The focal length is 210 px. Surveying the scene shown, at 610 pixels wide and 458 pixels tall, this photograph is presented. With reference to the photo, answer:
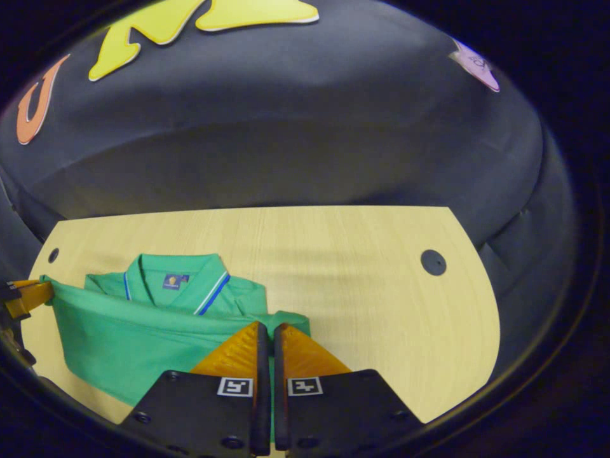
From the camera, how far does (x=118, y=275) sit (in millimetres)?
222

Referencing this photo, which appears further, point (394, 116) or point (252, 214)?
point (252, 214)

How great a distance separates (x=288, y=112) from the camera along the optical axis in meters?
0.214

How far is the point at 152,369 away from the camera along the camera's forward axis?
13.2 cm

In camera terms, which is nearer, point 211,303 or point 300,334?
point 300,334

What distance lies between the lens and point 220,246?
11.62 inches

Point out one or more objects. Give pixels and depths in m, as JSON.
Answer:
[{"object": "collar", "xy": [171, 287], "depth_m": 0.233}]

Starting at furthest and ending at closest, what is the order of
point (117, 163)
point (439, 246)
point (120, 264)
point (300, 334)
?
point (439, 246) → point (120, 264) → point (117, 163) → point (300, 334)

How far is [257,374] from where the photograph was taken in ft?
0.227

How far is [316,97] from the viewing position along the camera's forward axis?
0.198 metres

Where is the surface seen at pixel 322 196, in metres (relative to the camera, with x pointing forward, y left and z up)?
(0.353, -0.032, 0.063)

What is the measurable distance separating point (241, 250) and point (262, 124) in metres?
0.205

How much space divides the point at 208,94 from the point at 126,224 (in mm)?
341

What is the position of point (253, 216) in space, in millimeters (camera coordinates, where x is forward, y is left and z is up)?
(346, 88, 25)

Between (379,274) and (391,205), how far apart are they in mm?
179

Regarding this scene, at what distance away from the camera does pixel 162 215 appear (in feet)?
1.085

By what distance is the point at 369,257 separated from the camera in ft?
0.984

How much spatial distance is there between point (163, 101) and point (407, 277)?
0.439 meters
